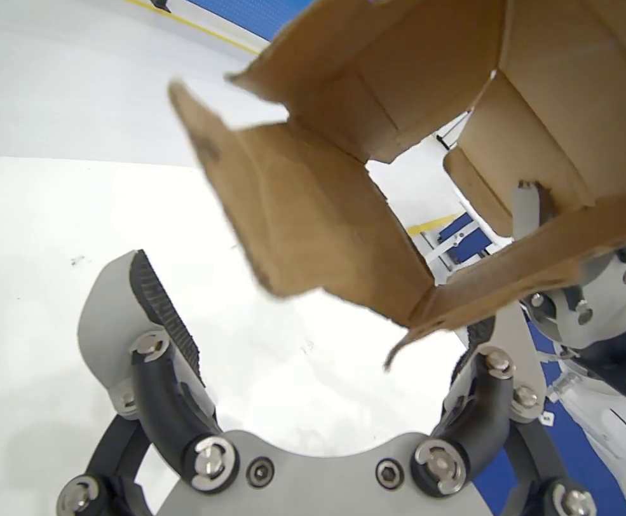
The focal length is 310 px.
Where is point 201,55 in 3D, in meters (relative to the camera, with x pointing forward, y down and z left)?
(2.330, -1.564, 0.866)

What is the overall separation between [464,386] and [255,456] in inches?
2.17

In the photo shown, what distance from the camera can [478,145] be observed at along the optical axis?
0.179 m

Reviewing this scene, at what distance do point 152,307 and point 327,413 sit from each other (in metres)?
0.318

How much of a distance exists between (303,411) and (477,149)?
305mm

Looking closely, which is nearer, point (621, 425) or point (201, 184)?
point (621, 425)

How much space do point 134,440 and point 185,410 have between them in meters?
0.024

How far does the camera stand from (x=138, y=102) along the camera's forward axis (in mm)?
1574

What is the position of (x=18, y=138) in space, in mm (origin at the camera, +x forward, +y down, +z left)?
(1056, -431, 1058)

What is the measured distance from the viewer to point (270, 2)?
281.0 centimetres

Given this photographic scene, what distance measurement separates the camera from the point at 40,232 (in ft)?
0.909

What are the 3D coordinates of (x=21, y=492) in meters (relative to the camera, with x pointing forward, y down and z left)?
(0.177, 0.149, 0.186)

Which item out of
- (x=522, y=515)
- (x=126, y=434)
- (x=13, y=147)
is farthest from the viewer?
(x=13, y=147)

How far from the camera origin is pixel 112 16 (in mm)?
1880

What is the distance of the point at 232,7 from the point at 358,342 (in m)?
3.361

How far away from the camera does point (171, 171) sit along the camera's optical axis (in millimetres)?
429

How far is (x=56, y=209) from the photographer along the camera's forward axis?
0.299m

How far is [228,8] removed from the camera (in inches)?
105.25

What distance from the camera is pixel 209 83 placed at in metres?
2.158

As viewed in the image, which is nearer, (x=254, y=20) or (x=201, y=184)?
(x=201, y=184)

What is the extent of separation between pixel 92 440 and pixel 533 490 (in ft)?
0.902

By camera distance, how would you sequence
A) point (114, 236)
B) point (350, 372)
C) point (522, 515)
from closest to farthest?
point (522, 515), point (114, 236), point (350, 372)

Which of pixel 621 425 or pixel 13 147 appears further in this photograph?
pixel 13 147
